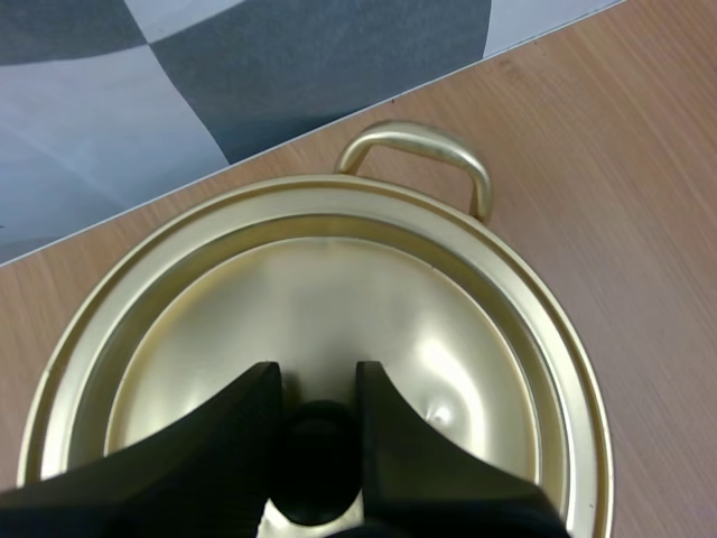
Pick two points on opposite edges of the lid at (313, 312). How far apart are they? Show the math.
Real span ≈ 14.9 cm
Edges: (94, 291), (577, 338)
Span in pixels = √((577 - 94)² + (338 - 291)²) = 485 px
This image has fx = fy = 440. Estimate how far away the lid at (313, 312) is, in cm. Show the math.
Depth = focal length · real span / span in pixels = 440 · 14.9 / 485 = 13.5 cm
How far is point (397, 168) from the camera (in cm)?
23.1
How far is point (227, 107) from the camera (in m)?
0.202
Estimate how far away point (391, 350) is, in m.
0.142
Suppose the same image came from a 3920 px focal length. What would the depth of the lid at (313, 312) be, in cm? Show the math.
Depth = focal length · real span / span in pixels = 3920 · 14.9 / 485 = 120.4 cm
